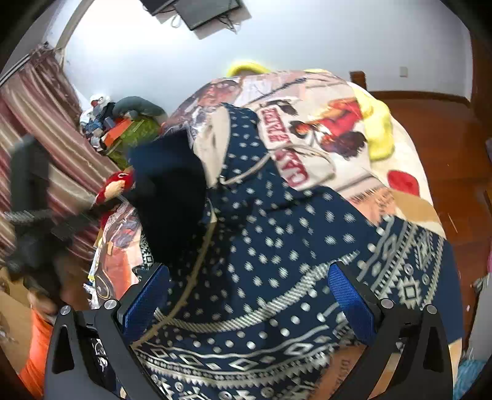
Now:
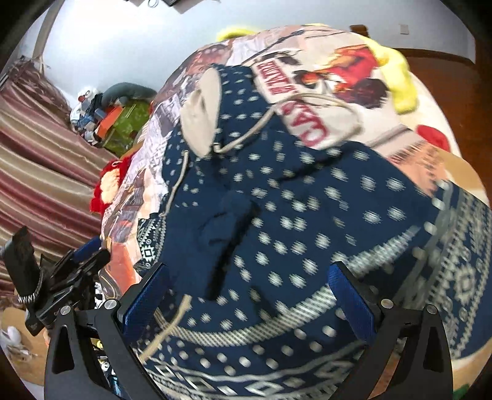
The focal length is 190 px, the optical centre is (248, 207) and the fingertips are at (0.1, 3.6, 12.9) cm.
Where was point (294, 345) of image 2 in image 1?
[269, 331]
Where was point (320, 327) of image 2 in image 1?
[289, 317]
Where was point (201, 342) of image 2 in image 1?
[194, 330]
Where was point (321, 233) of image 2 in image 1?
[293, 249]
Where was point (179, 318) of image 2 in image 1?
[175, 312]
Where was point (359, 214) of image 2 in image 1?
[321, 237]
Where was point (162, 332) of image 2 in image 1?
[159, 323]
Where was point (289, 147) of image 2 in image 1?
[277, 186]
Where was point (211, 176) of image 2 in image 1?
[215, 202]
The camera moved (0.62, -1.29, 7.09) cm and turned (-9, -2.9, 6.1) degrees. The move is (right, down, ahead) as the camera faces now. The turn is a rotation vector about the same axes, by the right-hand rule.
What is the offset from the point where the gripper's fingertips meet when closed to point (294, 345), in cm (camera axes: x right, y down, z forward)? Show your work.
Same point in image 1: (269, 331)
Lens distortion: too large to triangulate
Depth by eye ≈ 12.9 cm
Right of the camera ≈ 4.1 cm
Down from the camera ≈ 12.0 cm
Offset = (right, down, depth) − fingertips = (4.1, 12.0, 12.9) − (0.1, 3.6, 12.9) = (4.0, 8.4, 0.0) cm
Between the fingers? no
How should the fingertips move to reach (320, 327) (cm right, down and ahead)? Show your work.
Same point in image 1: (289, 317)
Lens distortion: too large to triangulate
Depth by eye ≈ 12.5 cm
Right of the camera ≈ 6.0 cm
Down from the camera ≈ 9.9 cm
Offset = (right, down, depth) − fingertips = (6.0, 9.9, 12.5) − (0.1, 3.6, 12.9) = (5.9, 6.3, -0.4) cm
Between the fingers? no
